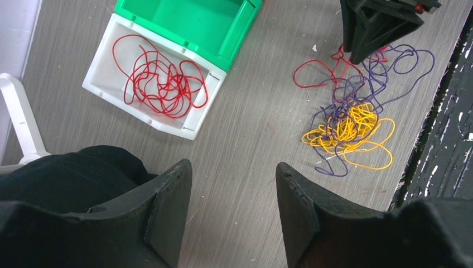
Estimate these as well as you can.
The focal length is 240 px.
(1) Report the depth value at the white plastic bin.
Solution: 15.2 inches
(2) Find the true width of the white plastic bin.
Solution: 4.6 inches
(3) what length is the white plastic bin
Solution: 7.4 inches
